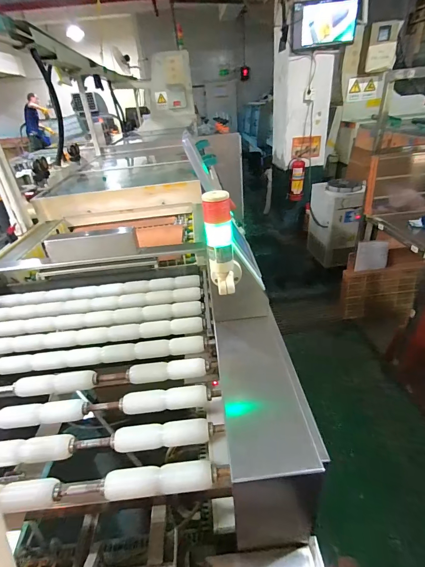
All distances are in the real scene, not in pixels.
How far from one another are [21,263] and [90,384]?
0.755 metres

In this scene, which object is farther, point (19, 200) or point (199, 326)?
point (19, 200)

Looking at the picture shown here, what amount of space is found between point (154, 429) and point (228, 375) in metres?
0.177

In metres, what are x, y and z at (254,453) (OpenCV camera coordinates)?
(0.068, 0.271, 0.479)

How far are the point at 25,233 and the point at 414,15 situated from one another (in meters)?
2.174

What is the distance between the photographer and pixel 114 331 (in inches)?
33.03

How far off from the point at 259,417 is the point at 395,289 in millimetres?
2110

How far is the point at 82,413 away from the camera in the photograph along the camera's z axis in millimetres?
644

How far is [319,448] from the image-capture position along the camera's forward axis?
0.499m

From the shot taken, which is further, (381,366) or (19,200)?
(381,366)

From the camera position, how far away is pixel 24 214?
1552mm

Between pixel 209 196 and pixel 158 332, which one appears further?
pixel 158 332

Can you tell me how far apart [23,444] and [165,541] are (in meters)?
0.339

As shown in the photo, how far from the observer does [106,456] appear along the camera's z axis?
1.513 metres

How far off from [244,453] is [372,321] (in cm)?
179.0

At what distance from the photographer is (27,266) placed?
1.228 meters

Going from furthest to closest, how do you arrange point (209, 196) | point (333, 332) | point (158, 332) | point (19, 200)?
point (333, 332) > point (19, 200) > point (158, 332) > point (209, 196)

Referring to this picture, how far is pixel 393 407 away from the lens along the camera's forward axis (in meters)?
1.785

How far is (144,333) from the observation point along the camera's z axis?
0.834 metres

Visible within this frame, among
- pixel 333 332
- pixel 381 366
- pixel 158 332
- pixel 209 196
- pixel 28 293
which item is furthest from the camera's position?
pixel 333 332

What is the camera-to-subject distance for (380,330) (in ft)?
6.256

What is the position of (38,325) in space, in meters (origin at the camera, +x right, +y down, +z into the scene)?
(-0.550, 0.133, 0.951)

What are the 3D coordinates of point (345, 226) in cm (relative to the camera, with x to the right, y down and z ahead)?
(115.7, -49.5, 261.1)
